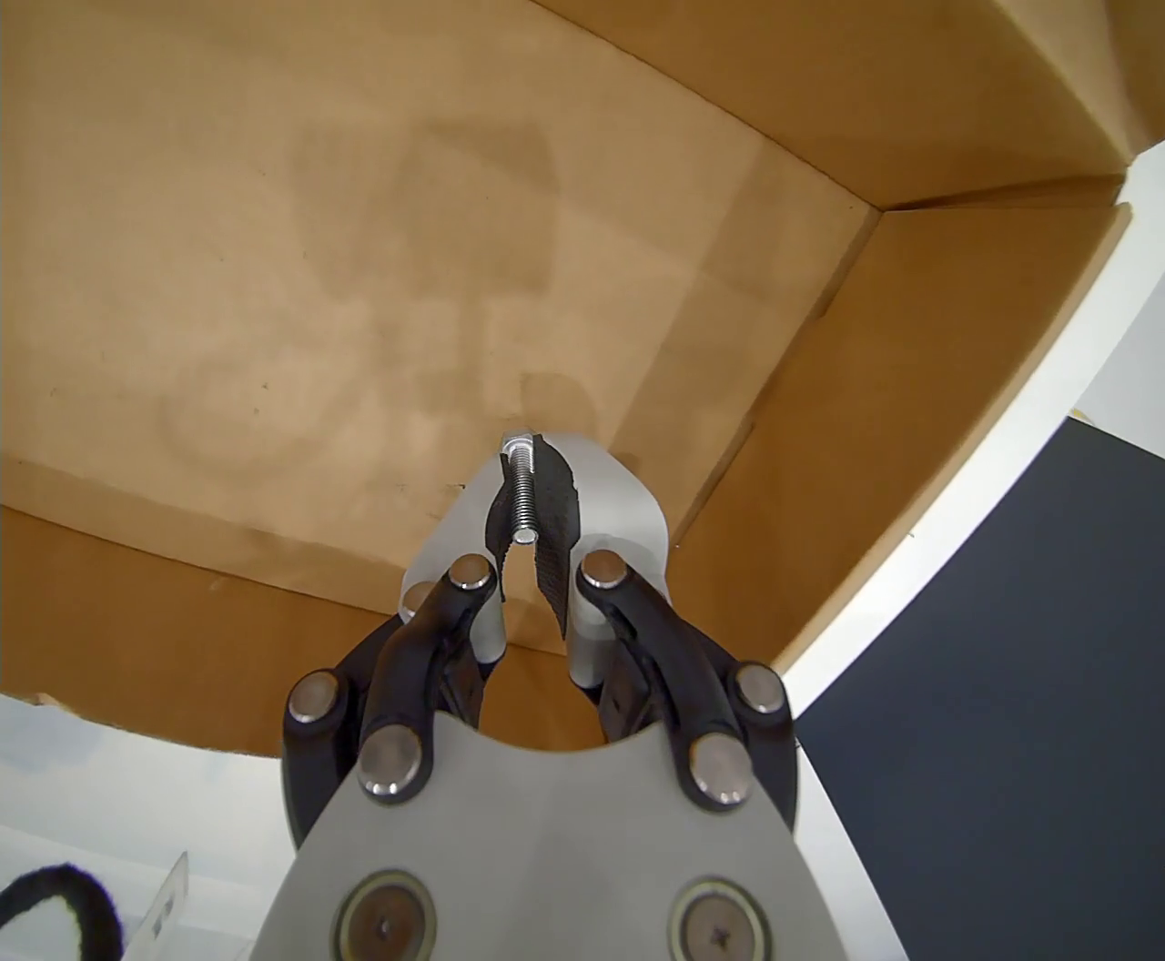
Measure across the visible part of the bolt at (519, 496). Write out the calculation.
True size ~ 3.2 cm
Edges: (516, 434), (522, 544)
Size in pixels = sqrt((522 - 516)**2 + (544 - 434)**2) = 110 px
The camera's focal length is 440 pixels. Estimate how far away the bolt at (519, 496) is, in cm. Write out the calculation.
Distance from the camera = focal length * true size / size in pixels = 440 * 3.2 / 110 = 12.8 cm
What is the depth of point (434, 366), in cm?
13.6
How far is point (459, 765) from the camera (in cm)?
5.7
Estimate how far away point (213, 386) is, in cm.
13.5
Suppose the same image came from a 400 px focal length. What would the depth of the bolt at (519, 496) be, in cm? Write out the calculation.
Distance from the camera = focal length * true size / size in pixels = 400 * 3.2 / 110 = 11.6 cm
